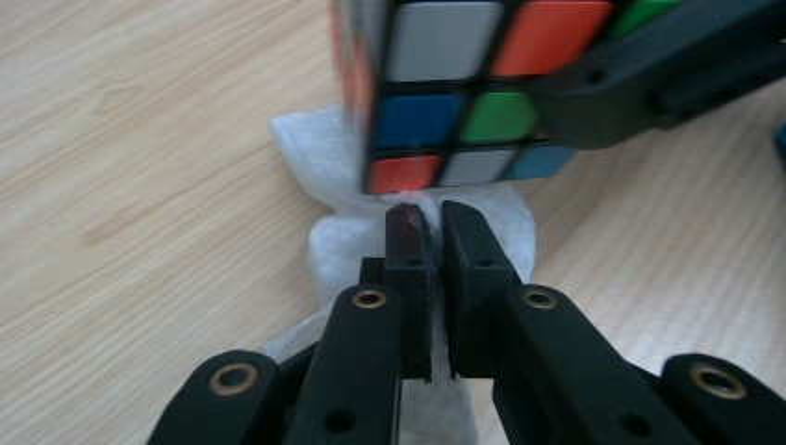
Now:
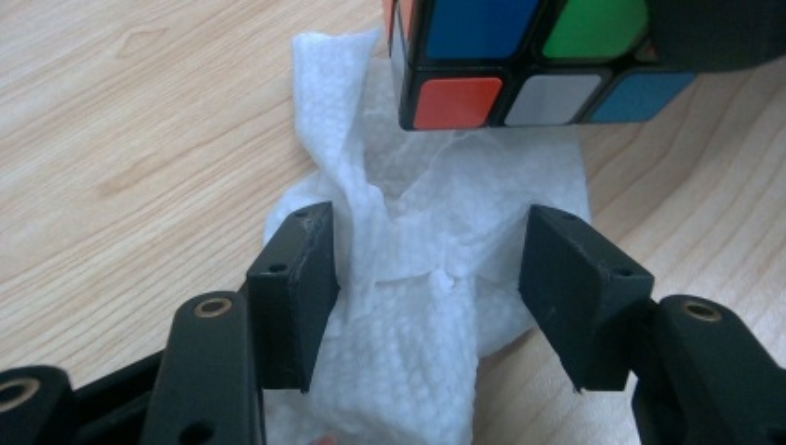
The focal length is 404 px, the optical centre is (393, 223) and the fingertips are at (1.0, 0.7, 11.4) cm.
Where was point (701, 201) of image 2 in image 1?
[605, 226]
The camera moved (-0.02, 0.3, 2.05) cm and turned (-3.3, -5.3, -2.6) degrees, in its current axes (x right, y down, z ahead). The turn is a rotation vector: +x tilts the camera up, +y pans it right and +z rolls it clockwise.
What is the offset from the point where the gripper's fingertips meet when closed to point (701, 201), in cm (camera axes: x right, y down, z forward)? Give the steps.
In image 1: (605, 226)
Lens distortion: small
Corrected for the turn = (605, 226) rotated by (3.3, 5.3, 2.6) degrees = (656, 213)
Disparity in x = 656 - 701 = -45 px
Pixels from centre = 656 - 393 = 263 px
Depth = (focal length * move right - pixels from centre * move ahead) / disparity = (404 * (-0.02) - 263 * 2.05) / (-45) = (-8.08 - 539.15) / (-45) = -547.23 / (-45) = 12.2 cm
Right of the camera = (x - centre x) * depth / focal length = (701 - 393) * 12.2 / 404 = 9.3 cm
Down from the camera = (y - centre y) * depth / focal length = (201 - 223) * 12.2 / 404 = -0.7 cm
Offset = (right, down, depth) - fingertips = (9.3, -0.7, 12.2) - (1.0, 0.7, 11.4) = (8.3, -1.4, 0.8) cm
Between the fingers? no
